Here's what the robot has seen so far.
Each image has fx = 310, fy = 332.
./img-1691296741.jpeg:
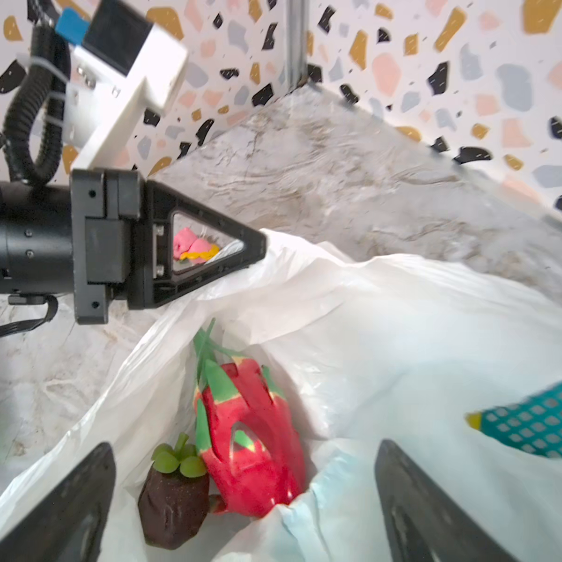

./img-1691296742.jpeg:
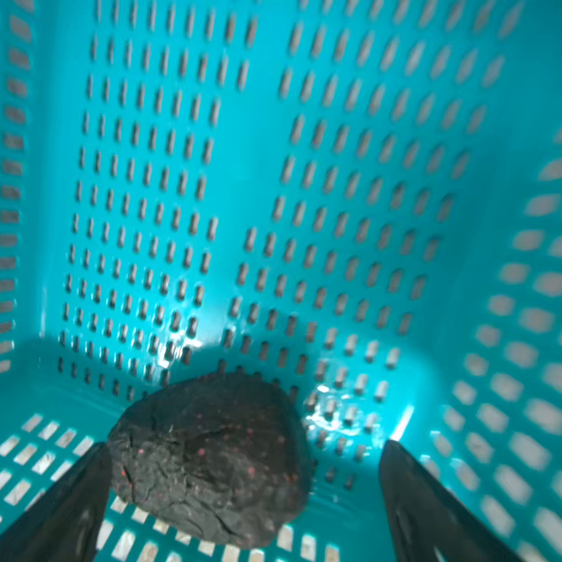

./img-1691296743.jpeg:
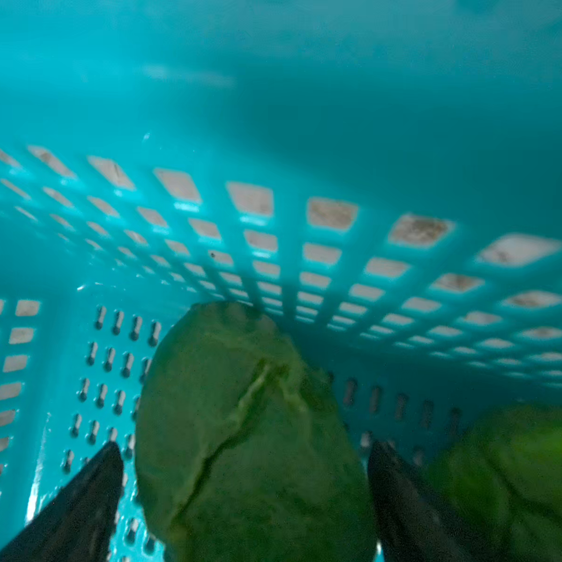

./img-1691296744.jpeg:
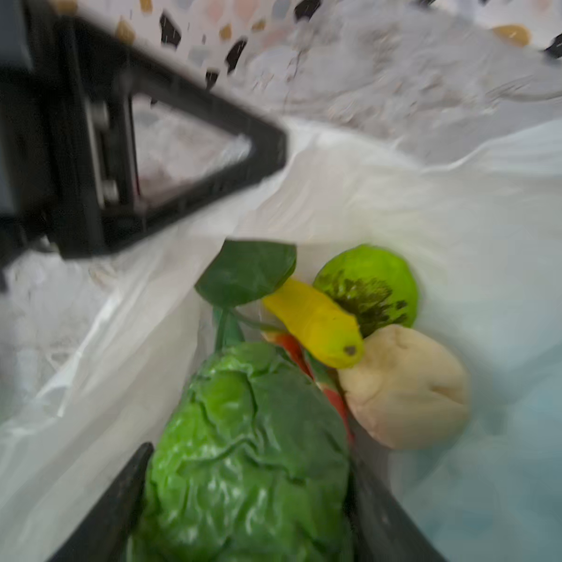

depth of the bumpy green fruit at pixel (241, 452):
7.1 cm.
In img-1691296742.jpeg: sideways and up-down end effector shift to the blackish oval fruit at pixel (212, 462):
Left: 1.1 cm, down: 1.4 cm.
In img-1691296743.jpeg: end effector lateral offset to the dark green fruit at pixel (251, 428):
Right: 0.2 cm.
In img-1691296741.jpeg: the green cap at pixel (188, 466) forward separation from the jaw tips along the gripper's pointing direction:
9.8 cm.
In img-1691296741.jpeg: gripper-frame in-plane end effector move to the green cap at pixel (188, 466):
Left: 4.3 cm, down: 14.9 cm.
